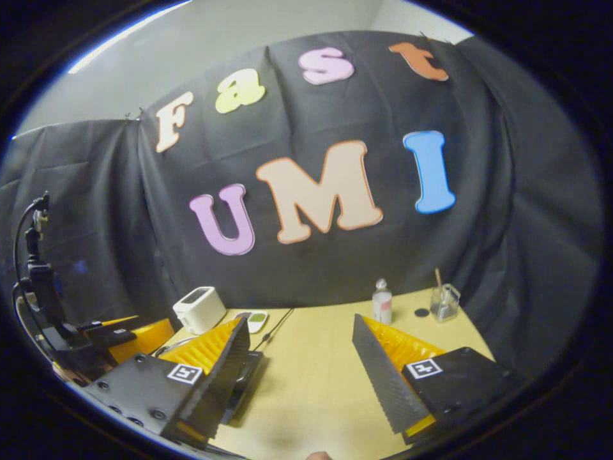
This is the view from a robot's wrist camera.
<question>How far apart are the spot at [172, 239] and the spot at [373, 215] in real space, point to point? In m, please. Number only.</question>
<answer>0.924</answer>
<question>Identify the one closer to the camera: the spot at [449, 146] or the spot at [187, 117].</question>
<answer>spot at [449, 146]</answer>
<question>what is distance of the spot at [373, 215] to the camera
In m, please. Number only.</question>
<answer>0.665</answer>
